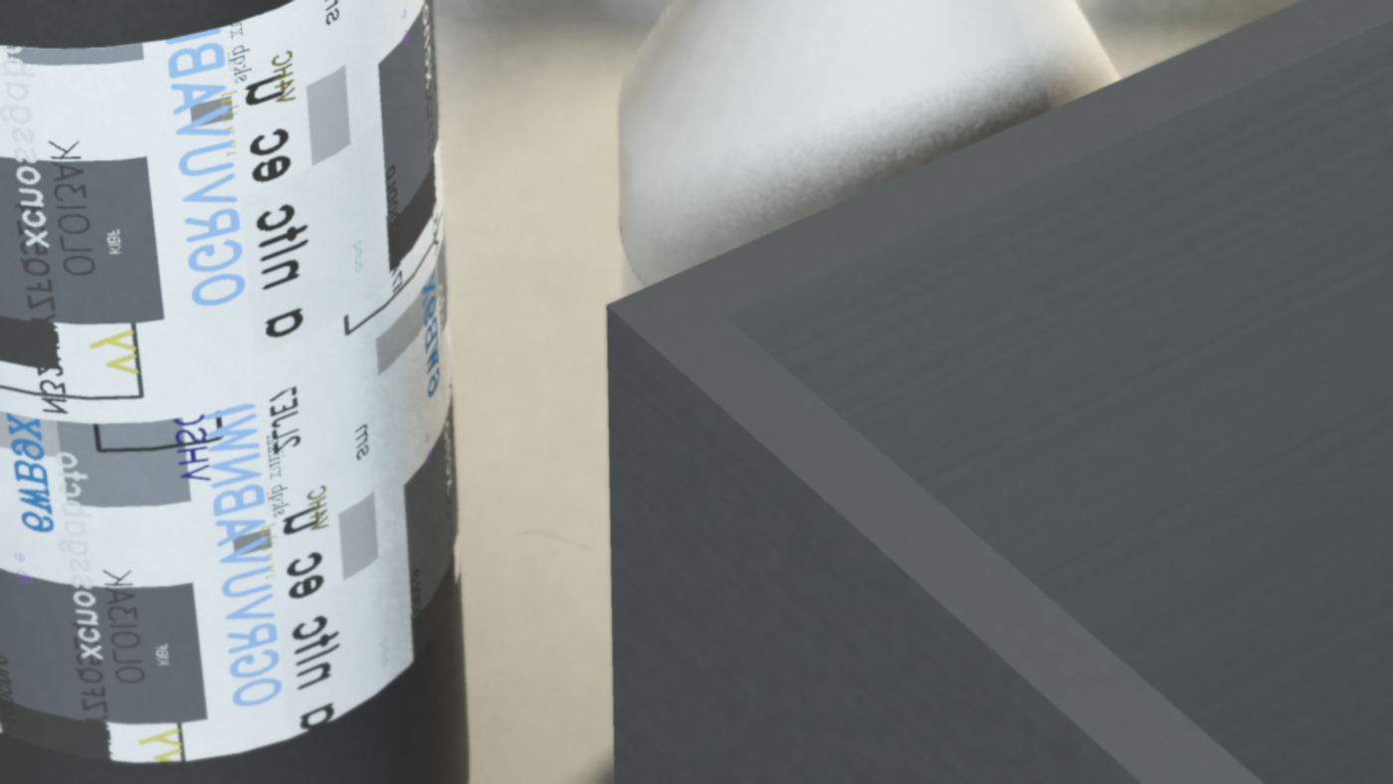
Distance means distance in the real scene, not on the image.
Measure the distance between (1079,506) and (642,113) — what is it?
8.6cm

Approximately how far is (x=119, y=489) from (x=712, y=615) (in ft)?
0.41

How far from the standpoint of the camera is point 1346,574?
1.494 feet

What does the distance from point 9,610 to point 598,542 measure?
12.6 centimetres

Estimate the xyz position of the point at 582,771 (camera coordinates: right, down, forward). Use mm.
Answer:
(-16, 54, 558)

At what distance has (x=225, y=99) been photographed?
17.41 inches

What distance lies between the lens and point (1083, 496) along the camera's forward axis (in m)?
0.41

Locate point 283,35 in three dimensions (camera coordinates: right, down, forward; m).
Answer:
(-0.046, -0.040, 0.442)

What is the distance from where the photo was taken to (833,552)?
348mm

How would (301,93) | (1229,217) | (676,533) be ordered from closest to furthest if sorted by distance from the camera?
(676,533) → (1229,217) → (301,93)

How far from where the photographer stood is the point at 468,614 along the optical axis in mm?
583

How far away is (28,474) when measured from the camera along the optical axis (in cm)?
47.4

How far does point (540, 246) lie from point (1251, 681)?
22.3 centimetres

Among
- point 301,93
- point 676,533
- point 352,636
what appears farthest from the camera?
point 352,636

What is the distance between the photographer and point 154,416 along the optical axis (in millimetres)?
467

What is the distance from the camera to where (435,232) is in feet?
1.60

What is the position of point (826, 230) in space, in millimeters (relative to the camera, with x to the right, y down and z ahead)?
(12, -15, 375)

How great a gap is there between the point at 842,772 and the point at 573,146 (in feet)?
1.06

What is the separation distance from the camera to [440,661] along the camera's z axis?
52.7 cm

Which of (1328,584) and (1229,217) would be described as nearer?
(1229,217)

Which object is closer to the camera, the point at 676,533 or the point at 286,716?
the point at 676,533

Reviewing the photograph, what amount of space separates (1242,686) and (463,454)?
187 mm

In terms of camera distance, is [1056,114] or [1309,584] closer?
[1056,114]
